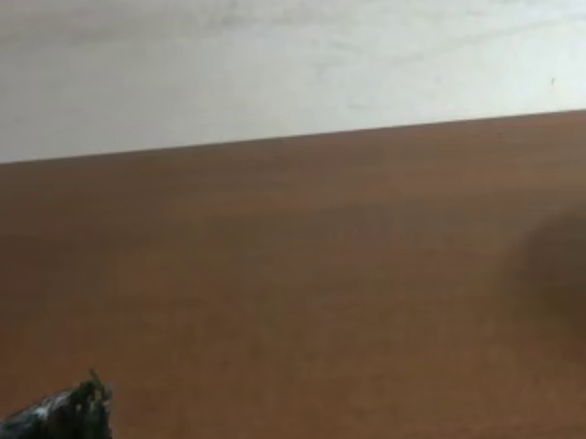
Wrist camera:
Is it the case that pixel [221, 126] is closer to the camera than pixel [585, 219]? Answer yes or no.
No
I'd like the distance from the camera to pixel [286, 310]. Measure in millimeters. Reply in plain English.
I'd estimate 400 mm.
Distance from camera to pixel [316, 219]: does it exceed 200 mm? Answer yes or no.
Yes
How do pixel [156, 405] and pixel [448, 187] compare, which is closer to the camera? Reply in plain English.
The closer one is pixel [156, 405].
From this vantage point, how far off is pixel [18, 230]? Measure in millimeters. Reply in plain English.
The camera is 569 mm from pixel [18, 230].
